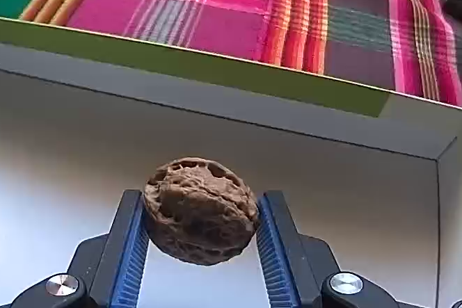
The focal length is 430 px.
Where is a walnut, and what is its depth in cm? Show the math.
Location: (202, 214)
Endpoints: (145, 211), (258, 211)
Size in the image = 258 - 145 = 113 px
Real size ≈ 2.9 cm
Distance from the camera = focal length * real size / size in the image = 430 * 2.9 / 113 = 11.0 cm
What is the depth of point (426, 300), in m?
0.12
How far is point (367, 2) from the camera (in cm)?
22.6
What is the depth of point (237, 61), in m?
0.15
